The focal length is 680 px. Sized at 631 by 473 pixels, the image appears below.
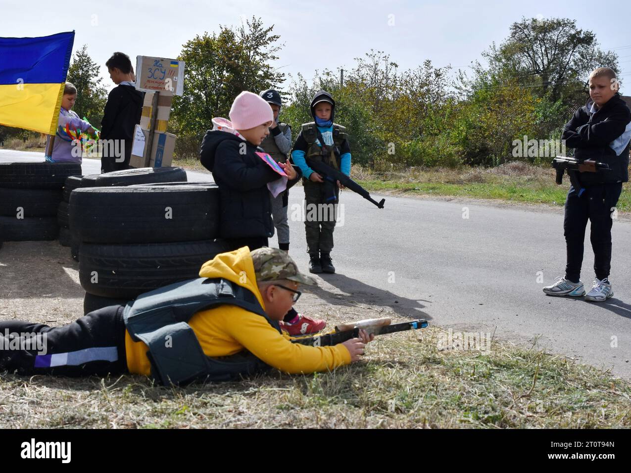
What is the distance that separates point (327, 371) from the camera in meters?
3.86

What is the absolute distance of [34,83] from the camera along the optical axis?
864 cm

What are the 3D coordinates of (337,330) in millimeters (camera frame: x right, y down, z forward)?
(137, 582, 4191)

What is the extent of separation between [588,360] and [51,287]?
5.02 m

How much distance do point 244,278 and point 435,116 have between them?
28.8m

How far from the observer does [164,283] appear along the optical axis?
4773 mm

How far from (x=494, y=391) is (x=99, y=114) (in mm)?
44343

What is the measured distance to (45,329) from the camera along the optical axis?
4.06 meters

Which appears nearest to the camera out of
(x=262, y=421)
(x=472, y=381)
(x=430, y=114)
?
(x=262, y=421)

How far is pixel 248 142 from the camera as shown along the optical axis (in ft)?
17.3

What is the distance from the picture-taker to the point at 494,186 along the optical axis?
17688 millimetres

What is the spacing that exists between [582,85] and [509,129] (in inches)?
1284

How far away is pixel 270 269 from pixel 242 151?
163 centimetres

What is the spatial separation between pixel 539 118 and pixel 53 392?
26275mm

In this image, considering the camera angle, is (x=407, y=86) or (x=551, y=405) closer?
(x=551, y=405)

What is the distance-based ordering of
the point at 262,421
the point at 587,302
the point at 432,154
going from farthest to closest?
the point at 432,154
the point at 587,302
the point at 262,421

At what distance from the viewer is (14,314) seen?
218 inches

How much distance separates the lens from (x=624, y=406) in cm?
357

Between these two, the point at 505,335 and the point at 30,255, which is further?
the point at 30,255

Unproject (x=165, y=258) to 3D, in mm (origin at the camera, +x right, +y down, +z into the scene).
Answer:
(-1062, 155, 4796)

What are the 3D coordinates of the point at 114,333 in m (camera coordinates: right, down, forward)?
(-1.14, 0.55, 3.85)

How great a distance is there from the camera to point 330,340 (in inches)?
163

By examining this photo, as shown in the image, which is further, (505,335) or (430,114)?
(430,114)
